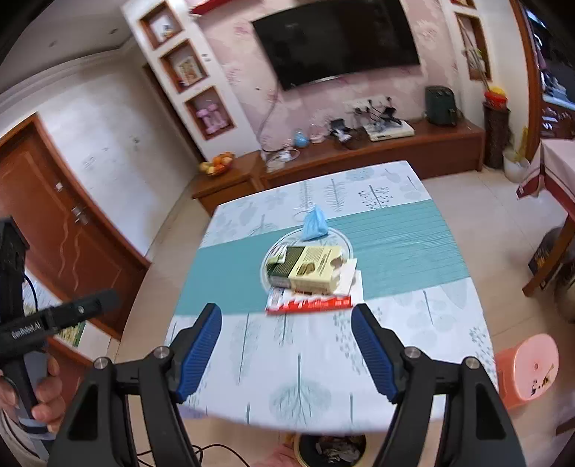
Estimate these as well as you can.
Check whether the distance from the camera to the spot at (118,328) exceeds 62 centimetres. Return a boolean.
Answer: True
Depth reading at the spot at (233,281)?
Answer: ~51.4 centimetres
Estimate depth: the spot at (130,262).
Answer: ~198.3 centimetres
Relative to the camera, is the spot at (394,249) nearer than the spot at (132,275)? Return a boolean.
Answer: True
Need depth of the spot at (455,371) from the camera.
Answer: ~6.0 centimetres
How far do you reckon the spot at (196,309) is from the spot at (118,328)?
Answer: ~183.0 centimetres
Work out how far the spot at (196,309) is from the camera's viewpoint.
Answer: ~49.1 centimetres
